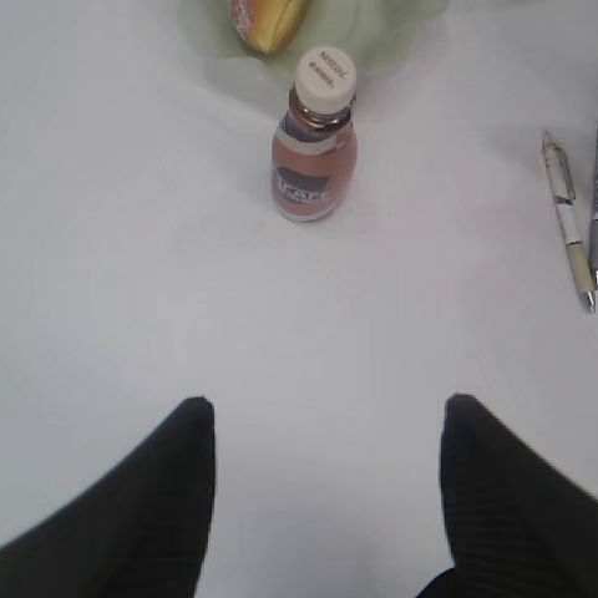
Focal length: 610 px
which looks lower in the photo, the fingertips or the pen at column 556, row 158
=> The fingertips are lower in the photo.
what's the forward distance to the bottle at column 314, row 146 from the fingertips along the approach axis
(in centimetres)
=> 26.6cm forward.
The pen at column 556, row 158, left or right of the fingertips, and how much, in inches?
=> 7.4in to the right, approximately.
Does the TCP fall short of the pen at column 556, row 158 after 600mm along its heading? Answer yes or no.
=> no
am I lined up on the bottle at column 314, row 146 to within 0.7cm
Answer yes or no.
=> no
